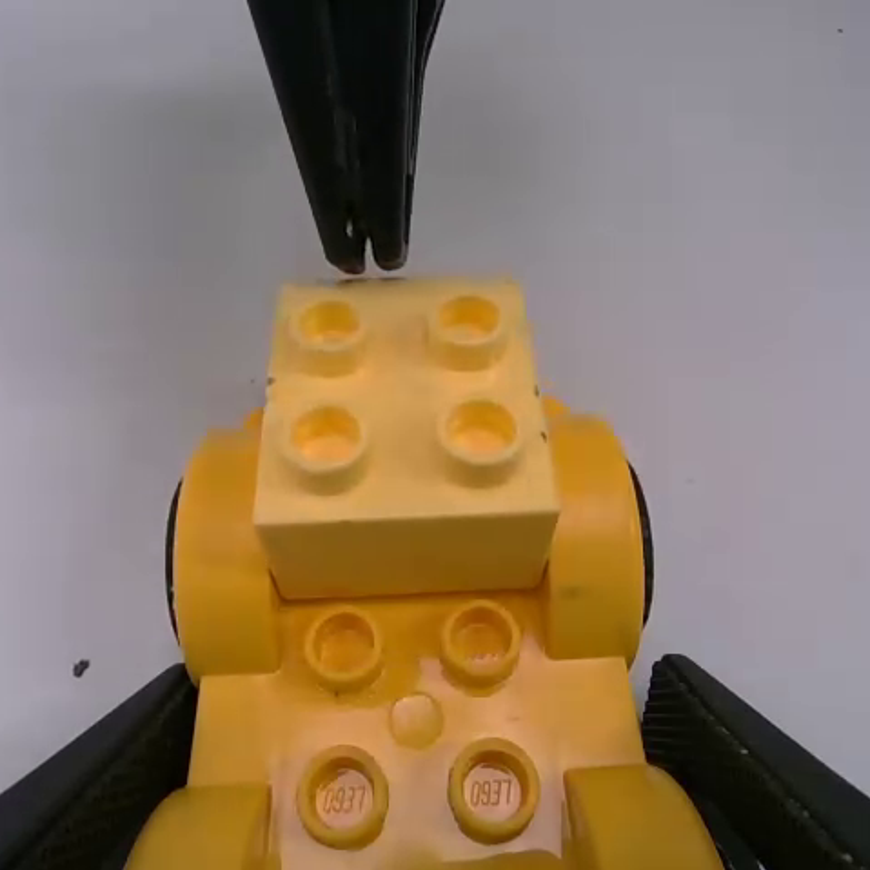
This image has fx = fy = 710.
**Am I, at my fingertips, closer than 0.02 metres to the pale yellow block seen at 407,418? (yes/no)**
no

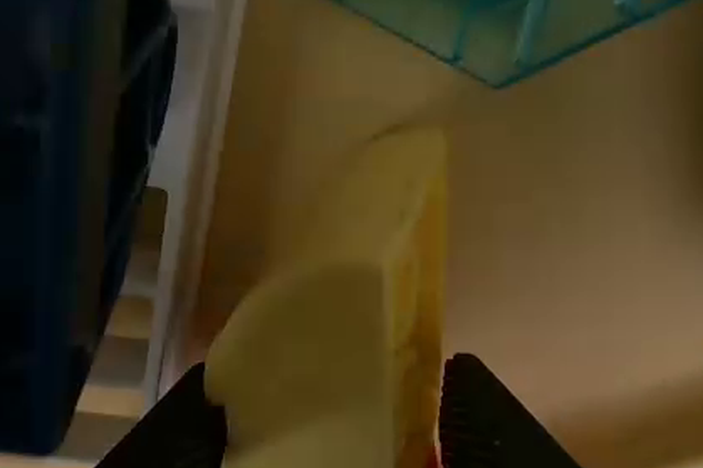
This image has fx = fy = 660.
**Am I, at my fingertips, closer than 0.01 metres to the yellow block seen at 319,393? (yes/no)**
no

